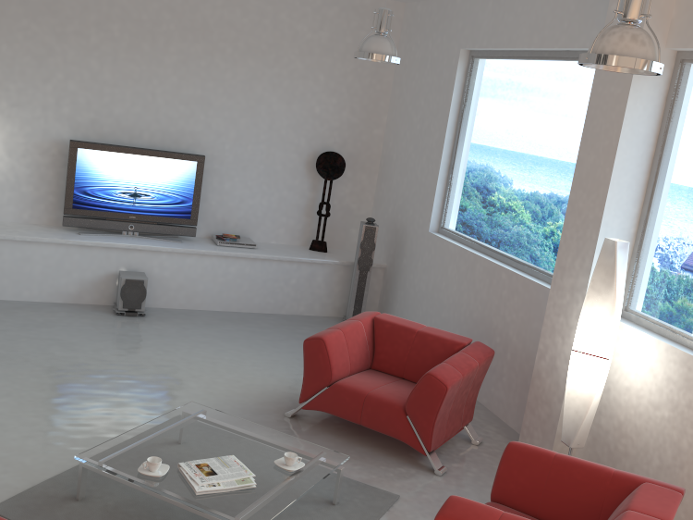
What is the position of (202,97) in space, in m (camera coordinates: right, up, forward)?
(-1.52, 1.72, 8.62)

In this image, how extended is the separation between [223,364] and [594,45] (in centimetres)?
436

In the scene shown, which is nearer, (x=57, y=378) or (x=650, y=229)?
(x=650, y=229)

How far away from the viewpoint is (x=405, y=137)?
8.91 meters

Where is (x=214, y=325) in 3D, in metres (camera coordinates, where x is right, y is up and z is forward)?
(-1.31, -0.65, 8.10)

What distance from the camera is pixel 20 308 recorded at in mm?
7661

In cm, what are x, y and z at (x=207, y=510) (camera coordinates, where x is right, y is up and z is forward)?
(-69, -125, 408)

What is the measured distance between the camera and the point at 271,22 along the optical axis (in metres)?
8.68

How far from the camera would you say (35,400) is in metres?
5.73

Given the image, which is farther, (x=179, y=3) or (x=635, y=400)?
(x=179, y=3)

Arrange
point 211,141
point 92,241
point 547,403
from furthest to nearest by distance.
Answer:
point 211,141, point 92,241, point 547,403

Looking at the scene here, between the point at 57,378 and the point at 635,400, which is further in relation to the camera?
the point at 57,378

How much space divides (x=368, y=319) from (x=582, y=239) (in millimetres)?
1774

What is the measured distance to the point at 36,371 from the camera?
20.4 feet

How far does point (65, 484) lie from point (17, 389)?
1476mm

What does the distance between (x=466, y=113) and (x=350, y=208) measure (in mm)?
2078

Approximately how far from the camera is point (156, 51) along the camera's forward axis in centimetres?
836

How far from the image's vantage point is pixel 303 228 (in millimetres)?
9363

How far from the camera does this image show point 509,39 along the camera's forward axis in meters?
7.08

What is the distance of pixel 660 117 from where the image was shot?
545cm

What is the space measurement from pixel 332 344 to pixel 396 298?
115 inches

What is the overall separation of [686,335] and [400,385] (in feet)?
6.59

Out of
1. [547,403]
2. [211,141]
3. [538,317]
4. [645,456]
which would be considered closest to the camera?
[645,456]
